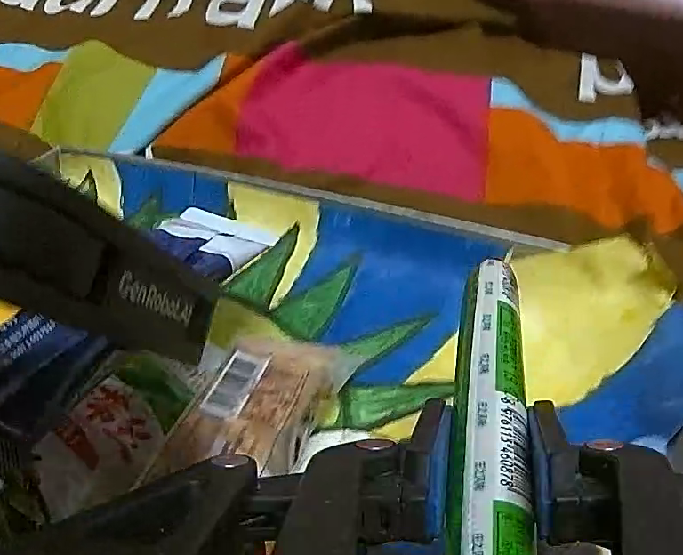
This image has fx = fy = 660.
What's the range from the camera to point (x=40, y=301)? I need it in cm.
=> 11.4 centimetres.
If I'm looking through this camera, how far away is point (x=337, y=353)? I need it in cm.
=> 24.4 centimetres.
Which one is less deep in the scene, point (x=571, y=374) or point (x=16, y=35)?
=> Point (x=571, y=374).
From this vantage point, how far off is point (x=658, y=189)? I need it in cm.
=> 35.1 centimetres.
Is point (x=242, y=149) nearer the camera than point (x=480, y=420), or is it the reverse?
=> Point (x=480, y=420).
